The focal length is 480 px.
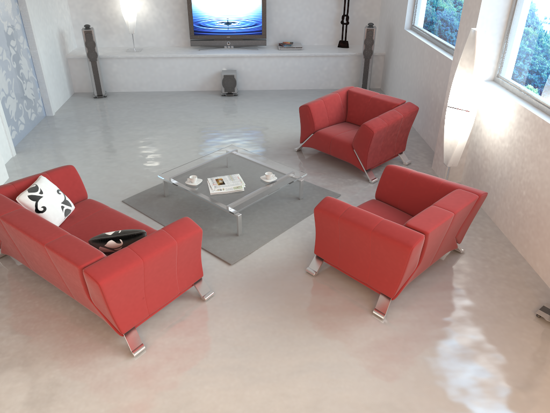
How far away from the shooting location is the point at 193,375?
3.19 metres

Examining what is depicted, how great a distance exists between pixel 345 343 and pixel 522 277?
1.79 m

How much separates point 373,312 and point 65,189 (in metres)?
2.89

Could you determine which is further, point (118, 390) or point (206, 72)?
point (206, 72)

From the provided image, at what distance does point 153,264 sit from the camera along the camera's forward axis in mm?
3295

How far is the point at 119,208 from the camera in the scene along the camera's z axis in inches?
198

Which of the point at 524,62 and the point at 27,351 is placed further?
the point at 524,62

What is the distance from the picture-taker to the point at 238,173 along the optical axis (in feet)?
16.5

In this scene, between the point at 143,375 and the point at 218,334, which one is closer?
the point at 143,375

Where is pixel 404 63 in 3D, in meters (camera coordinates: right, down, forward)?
(2.01, -2.23, 7.42)

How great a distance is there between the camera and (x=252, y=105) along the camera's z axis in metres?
7.92

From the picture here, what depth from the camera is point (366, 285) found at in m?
3.83

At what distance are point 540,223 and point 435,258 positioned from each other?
0.99 m

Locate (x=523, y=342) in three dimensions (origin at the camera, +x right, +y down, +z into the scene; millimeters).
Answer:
(1804, 985, 3459)

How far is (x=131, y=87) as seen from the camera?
847 centimetres

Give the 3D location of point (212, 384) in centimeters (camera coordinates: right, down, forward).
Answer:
(-41, 117, 313)

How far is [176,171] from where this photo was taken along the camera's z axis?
5150mm

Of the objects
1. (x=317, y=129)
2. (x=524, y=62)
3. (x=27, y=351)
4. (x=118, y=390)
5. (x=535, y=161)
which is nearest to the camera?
(x=118, y=390)

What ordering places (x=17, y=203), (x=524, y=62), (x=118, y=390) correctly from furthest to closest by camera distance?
(x=524, y=62) > (x=17, y=203) > (x=118, y=390)

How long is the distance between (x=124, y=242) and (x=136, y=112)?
4682mm

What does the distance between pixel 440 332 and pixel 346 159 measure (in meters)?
2.62

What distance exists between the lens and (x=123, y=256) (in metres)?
3.15

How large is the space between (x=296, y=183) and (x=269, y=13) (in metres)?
4.41
